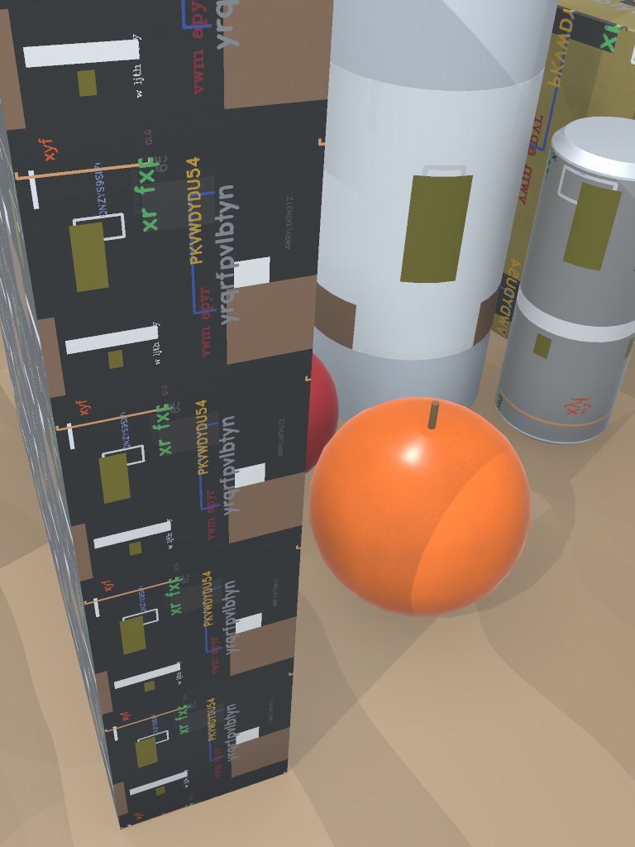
Judging by eye, the can at [575, 289] is 36.9 centimetres from the camera.
From the lens, point [48, 461] is about 22.8 centimetres away.
Looking through the camera, point [615, 164] is about 33.8 centimetres away.
In this image, the depth of point [161, 799] is roughly 27.2 centimetres.
The range from the camera to point [120, 812] is 26.7 centimetres.
